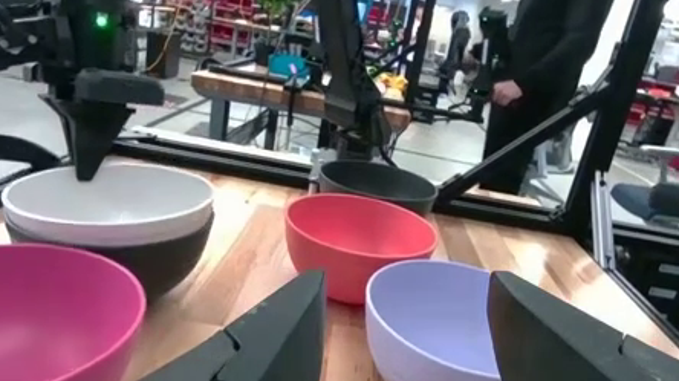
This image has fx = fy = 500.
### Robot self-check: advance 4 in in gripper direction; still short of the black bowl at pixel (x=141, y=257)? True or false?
True

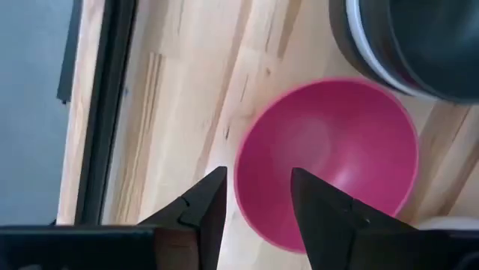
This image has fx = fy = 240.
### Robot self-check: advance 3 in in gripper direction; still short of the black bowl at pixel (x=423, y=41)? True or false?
True

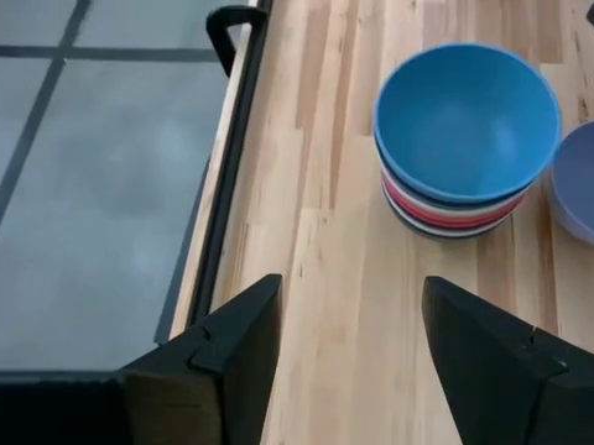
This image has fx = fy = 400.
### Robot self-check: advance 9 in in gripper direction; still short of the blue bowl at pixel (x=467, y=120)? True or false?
True

